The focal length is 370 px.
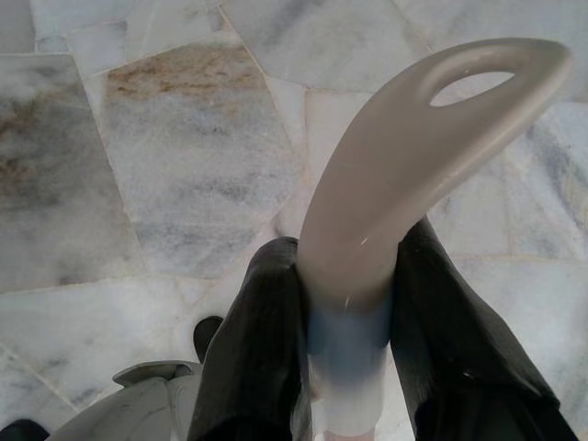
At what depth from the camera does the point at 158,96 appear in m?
0.705

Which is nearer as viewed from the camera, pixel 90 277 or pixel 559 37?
pixel 90 277

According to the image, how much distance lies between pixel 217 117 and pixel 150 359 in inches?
17.82

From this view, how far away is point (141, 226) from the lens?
0.665 m

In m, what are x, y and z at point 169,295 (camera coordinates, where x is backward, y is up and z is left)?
(-0.651, -0.137, 0.219)

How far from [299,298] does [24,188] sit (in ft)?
2.527

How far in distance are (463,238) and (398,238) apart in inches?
29.55

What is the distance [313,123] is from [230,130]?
0.528 feet

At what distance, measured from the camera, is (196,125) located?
0.701 meters

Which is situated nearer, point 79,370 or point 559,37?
point 79,370

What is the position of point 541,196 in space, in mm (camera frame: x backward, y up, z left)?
(-753, 43, -505)

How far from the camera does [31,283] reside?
63.9 cm

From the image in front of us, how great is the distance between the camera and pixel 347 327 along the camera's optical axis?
0.245 feet

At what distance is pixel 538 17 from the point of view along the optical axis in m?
0.828

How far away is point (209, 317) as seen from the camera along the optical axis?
65.3 cm

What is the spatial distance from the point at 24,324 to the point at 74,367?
11.3 centimetres

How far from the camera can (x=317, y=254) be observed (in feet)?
0.219

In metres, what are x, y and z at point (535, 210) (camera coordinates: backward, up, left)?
(-0.763, 0.013, -0.498)

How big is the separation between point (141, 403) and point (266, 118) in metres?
0.540

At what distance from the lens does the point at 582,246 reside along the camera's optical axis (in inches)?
30.11
